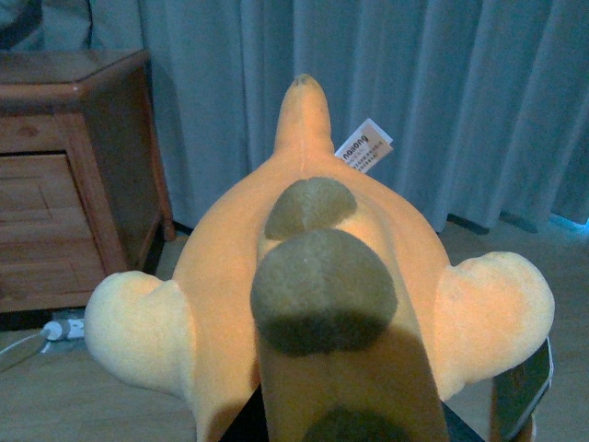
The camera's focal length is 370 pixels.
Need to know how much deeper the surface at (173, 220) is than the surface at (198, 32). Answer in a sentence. The gap is 26.2 centimetres.
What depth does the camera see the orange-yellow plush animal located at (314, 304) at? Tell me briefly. Looks like 6.1 centimetres.
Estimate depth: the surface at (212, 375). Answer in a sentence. The depth is 10.6 centimetres.
